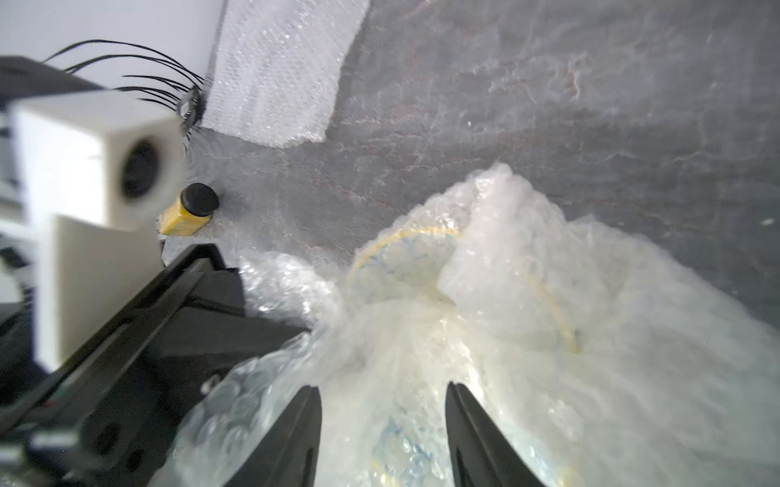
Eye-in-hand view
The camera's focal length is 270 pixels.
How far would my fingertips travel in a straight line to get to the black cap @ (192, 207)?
about 39.4 centimeters
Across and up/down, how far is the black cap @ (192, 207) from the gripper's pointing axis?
left by 26.4 centimeters, down by 3.8 centimeters
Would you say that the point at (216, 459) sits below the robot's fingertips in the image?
yes
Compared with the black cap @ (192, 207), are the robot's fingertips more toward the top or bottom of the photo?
bottom
